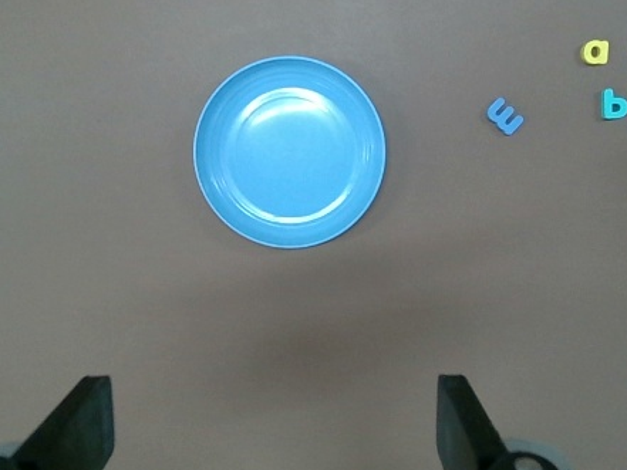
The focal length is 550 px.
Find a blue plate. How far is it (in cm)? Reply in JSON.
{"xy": [289, 141], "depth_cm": 58.3}
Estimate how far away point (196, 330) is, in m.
0.61
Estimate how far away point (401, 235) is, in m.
0.59
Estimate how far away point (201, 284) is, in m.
0.61
